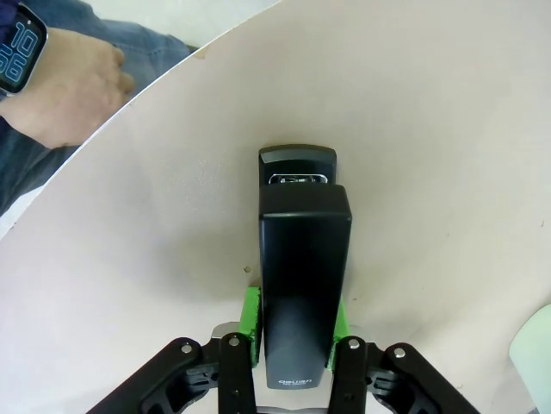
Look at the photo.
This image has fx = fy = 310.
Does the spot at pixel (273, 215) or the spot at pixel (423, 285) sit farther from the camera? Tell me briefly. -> That's the spot at pixel (423, 285).
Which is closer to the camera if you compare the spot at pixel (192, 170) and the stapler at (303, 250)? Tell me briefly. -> The stapler at (303, 250) is nearer.
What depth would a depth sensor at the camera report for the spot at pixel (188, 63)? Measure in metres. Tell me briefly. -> Estimated at 0.118 metres.
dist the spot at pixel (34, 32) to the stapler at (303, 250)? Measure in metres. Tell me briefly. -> roughly 0.172 metres
